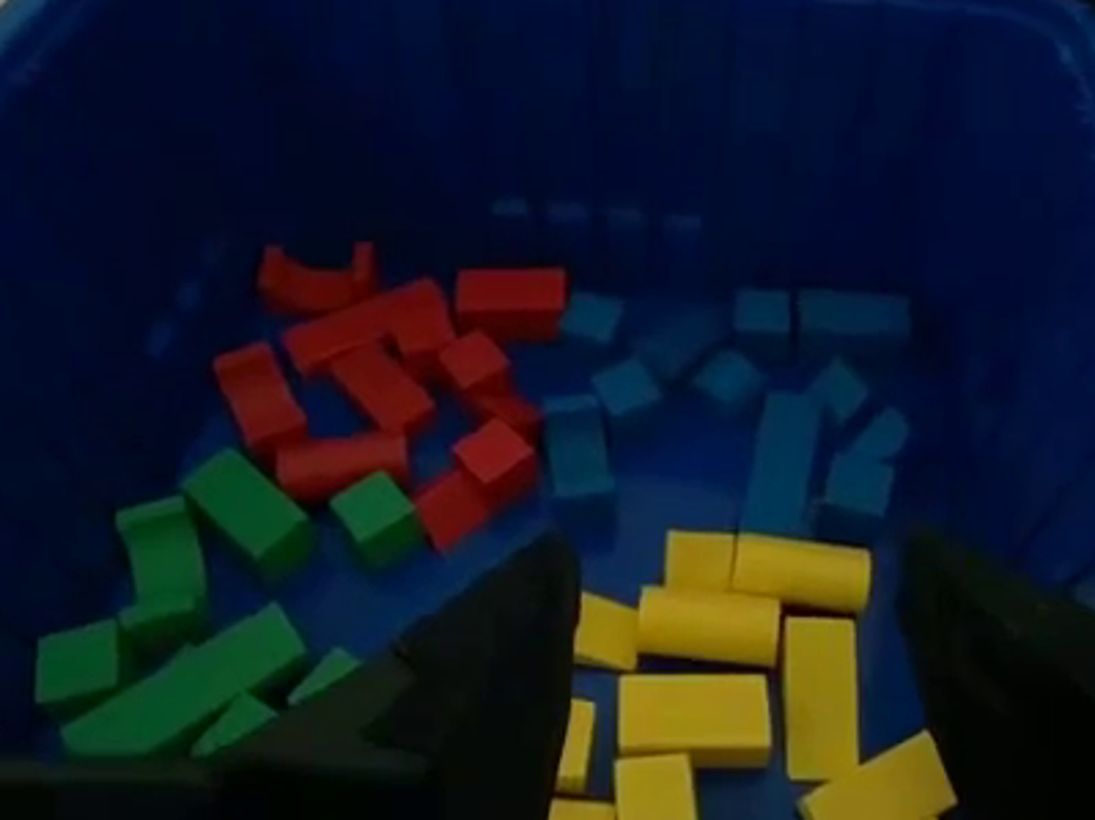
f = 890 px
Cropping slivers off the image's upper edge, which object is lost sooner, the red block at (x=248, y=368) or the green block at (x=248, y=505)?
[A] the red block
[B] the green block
A
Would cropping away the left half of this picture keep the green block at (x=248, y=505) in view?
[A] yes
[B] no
B
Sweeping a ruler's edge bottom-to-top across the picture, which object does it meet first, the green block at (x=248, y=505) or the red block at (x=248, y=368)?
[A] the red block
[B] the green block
B
